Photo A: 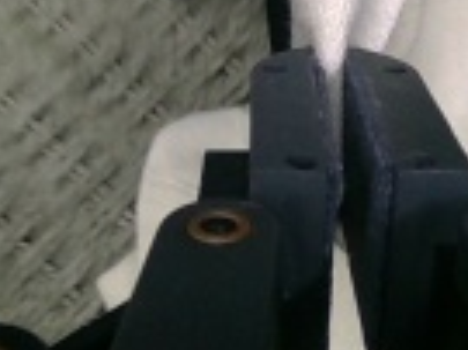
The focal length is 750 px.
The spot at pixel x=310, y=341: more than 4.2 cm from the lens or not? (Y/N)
Y
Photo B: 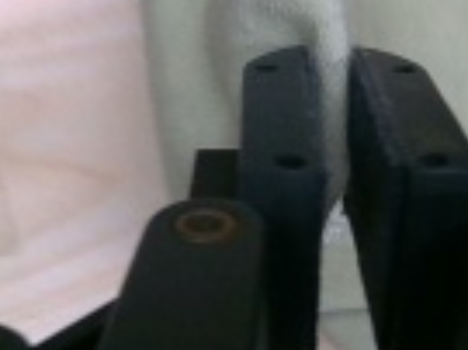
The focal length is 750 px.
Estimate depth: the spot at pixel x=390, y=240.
About 8.5 cm from the camera.
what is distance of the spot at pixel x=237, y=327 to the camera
Roughly 6.3 cm from the viewpoint.
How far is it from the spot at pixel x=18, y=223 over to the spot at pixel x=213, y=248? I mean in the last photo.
Close to 10.0 cm.
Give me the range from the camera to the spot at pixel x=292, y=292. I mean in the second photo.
Maybe 8.7 cm.
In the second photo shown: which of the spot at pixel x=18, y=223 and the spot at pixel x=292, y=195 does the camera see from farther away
The spot at pixel x=18, y=223 is more distant.
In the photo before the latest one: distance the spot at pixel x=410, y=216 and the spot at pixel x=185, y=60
Somewhere around 15.0 cm.
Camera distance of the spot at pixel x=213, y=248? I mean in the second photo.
Its depth is about 7.4 cm.
